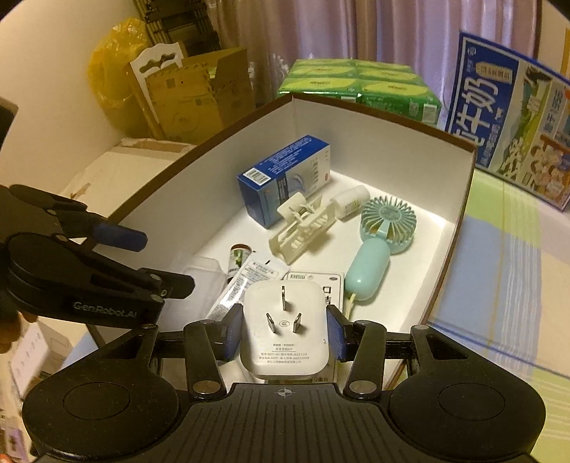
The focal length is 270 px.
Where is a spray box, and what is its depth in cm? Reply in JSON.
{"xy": [301, 166], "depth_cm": 29.8}
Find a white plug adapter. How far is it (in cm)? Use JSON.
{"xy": [284, 327], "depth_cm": 12.5}
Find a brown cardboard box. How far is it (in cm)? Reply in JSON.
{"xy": [195, 105], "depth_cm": 91.6}
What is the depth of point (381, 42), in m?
0.94
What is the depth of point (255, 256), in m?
0.27
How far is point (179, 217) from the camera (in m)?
0.26
